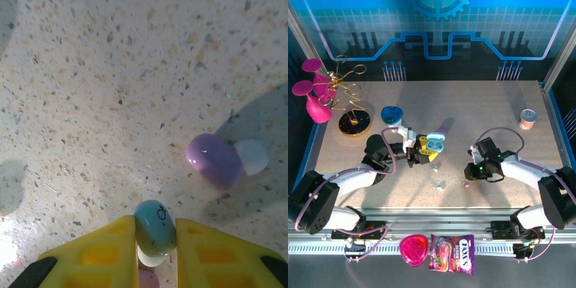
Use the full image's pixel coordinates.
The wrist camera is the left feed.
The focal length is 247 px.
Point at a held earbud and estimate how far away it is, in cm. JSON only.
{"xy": [154, 228], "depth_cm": 8.7}
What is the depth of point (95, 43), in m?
0.109
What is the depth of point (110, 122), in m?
0.113
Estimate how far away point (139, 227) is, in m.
0.089
